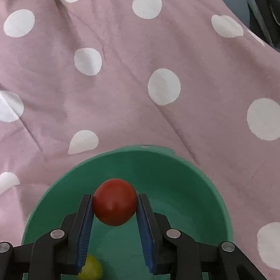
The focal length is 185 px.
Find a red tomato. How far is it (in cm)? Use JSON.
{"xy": [115, 202], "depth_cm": 10.7}
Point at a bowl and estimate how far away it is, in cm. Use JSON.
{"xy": [207, 186], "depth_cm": 14.4}
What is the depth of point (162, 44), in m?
0.30
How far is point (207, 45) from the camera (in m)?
0.26
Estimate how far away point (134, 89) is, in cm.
34.9
